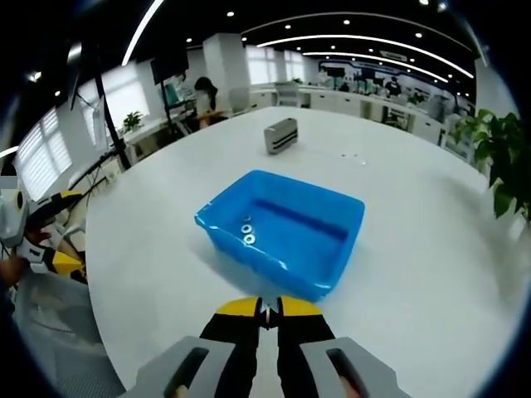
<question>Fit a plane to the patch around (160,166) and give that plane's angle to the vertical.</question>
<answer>90 degrees</answer>
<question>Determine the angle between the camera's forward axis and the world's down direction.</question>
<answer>51 degrees</answer>
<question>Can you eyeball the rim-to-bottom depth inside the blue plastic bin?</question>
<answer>52 millimetres</answer>
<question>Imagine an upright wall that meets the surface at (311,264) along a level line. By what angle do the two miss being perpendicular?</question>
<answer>0 degrees</answer>
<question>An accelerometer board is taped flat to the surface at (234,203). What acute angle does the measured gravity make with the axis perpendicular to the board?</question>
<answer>85 degrees</answer>
